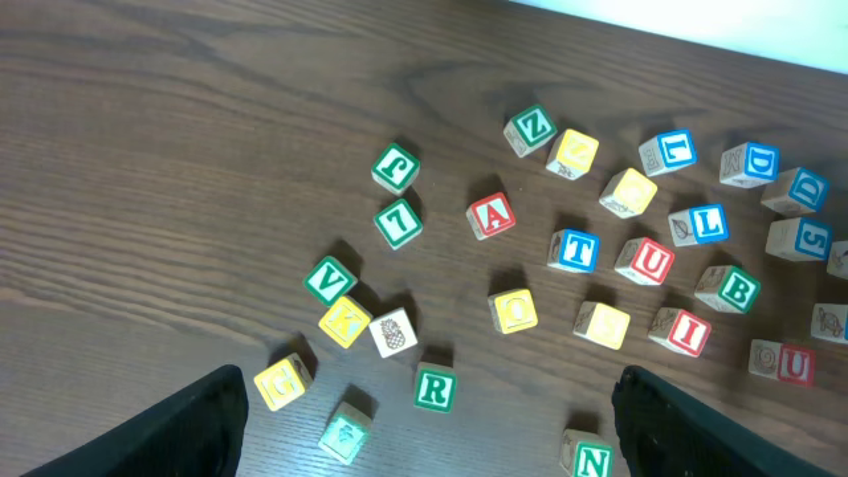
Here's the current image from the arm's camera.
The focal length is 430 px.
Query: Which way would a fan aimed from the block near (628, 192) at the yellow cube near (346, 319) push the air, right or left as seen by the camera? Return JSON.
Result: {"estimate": "left"}
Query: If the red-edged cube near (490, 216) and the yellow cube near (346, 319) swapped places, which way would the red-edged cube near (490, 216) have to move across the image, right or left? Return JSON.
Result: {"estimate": "left"}
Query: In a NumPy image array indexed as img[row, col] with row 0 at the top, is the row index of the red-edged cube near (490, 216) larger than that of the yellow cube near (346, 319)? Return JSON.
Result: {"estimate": "no"}
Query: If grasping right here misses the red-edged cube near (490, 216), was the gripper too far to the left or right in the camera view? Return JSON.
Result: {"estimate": "left"}
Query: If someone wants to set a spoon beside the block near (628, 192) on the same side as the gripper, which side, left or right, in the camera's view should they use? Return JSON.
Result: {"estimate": "left"}
